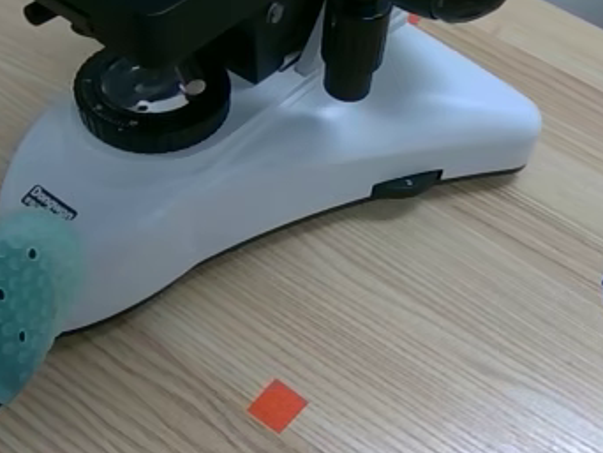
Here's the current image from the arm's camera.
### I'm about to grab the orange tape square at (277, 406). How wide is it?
1.9 centimetres

